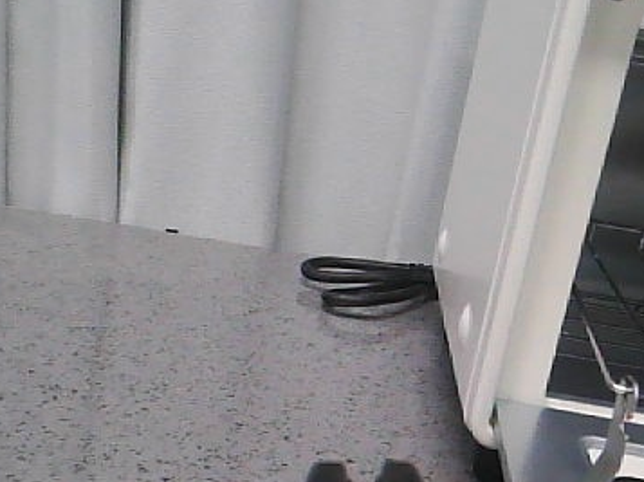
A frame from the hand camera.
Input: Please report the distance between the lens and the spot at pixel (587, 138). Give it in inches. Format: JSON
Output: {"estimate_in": 11.1}
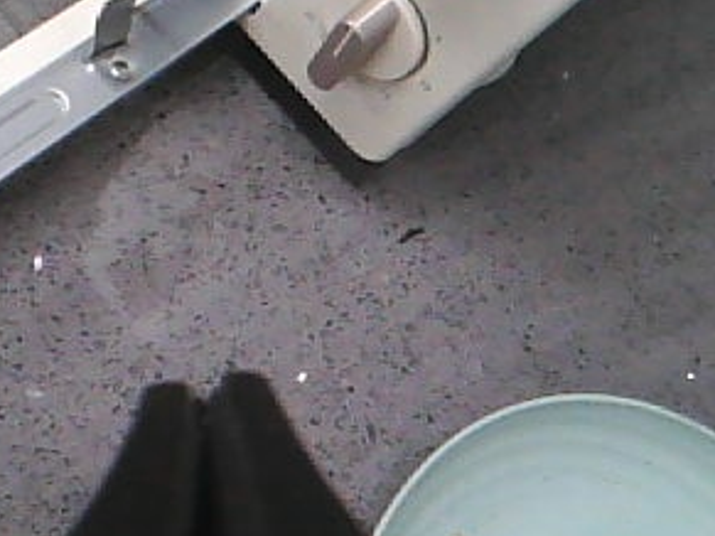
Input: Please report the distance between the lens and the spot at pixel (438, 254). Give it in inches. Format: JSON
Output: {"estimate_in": 16.7}
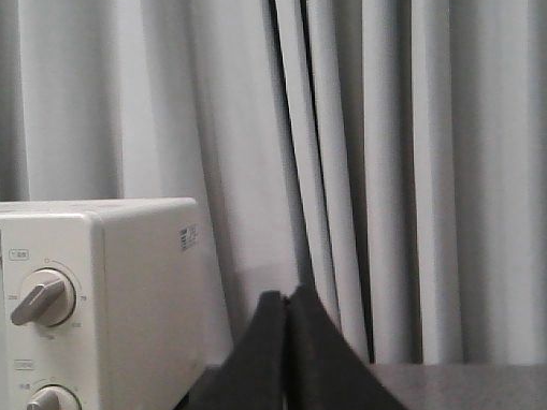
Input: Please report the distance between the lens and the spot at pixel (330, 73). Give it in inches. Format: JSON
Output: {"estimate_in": 23.9}
